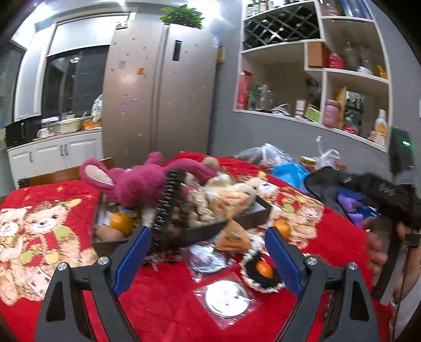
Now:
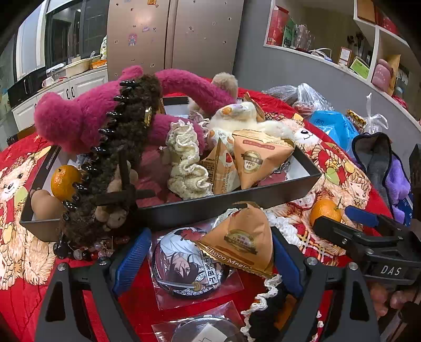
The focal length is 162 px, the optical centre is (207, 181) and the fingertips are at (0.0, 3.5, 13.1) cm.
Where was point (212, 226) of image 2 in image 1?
[214, 239]
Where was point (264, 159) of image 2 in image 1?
[237, 204]
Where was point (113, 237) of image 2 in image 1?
[163, 251]
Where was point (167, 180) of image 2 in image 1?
[185, 220]
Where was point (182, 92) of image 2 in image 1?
[187, 172]
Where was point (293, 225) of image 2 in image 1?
[260, 236]
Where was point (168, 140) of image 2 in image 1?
[187, 199]
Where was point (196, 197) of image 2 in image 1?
[207, 224]
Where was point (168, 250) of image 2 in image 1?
[194, 252]
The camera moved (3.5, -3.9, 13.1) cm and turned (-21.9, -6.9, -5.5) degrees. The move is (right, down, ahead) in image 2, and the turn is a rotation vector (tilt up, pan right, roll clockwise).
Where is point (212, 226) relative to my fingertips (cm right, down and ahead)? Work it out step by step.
Same point in image 1: (214, 239)
Lens distortion: too large to triangulate
Estimated depth ≈ 12.9 cm
Right of the camera = (x − centre x) × depth / focal length = (212 − 207) × 12.9 / 162 = 0.4 cm
Down from the camera = (y − centre y) × depth / focal length = (226 − 181) × 12.9 / 162 = 3.6 cm
From the fingertips = (right, down, depth) − fingertips = (0.4, 3.6, 12.9) − (0.0, 3.5, 13.1) = (0.4, 0.1, -0.2) cm
Would the fingertips close on that exact spot? yes
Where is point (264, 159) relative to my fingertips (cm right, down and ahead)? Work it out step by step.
Same point in image 1: (237, 204)
Lens distortion: small
With the camera's turn undone = (237, 204) rotated by (21.9, 6.9, 5.5) degrees = (259, 145)
Shift in y = 145 − 159 = -14 px
Pixels from centre = 145 − 181 = -36 px
Depth = (focal length × move down − pixels from centre × move ahead) / shift = (162 × (-3.9) − (-36) × 13.1) / (-14) = (-631.8 − (-471.6)) / (-14) = -160.2 / (-14) = 11.4 cm
Right of the camera ≈ 4.2 cm
Down from the camera ≈ -1.6 cm
From the fingertips = (right, down, depth) − fingertips = (4.2, -1.6, 11.4) − (0.0, 3.5, 13.1) = (4.2, -5.1, -1.7) cm
Would the fingertips close on that exact spot? no
